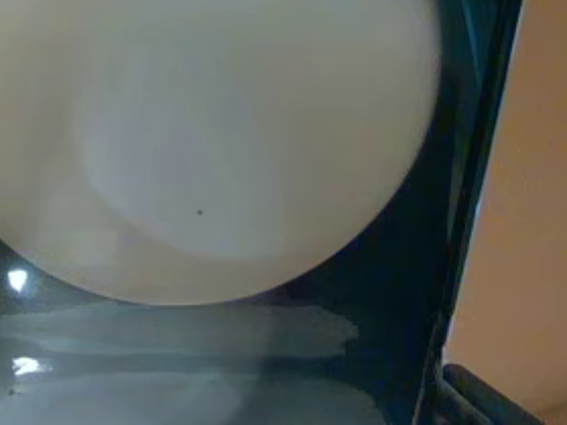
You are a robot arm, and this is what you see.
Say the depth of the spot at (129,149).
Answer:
roughly 73 mm
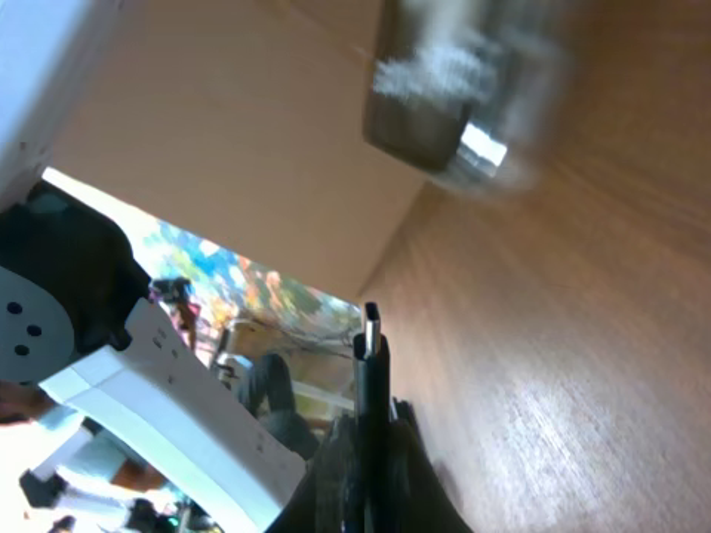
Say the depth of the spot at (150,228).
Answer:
roughly 2427 mm
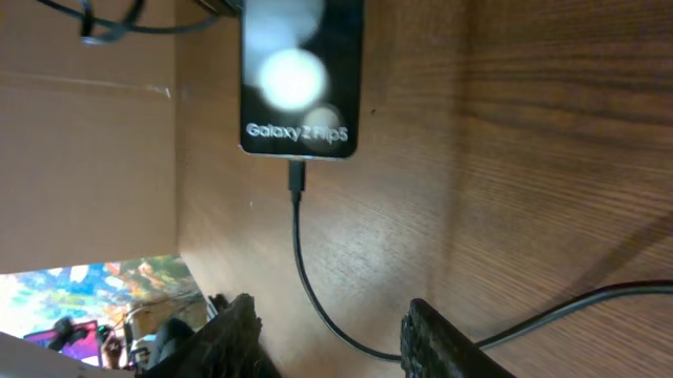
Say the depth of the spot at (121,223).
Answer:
roughly 797 mm
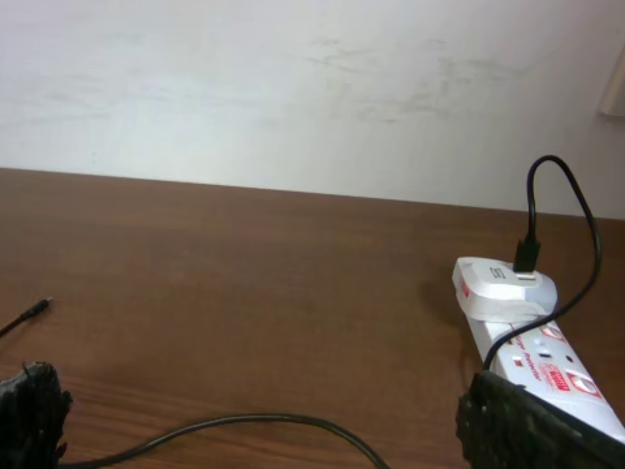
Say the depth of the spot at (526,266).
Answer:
roughly 368 mm
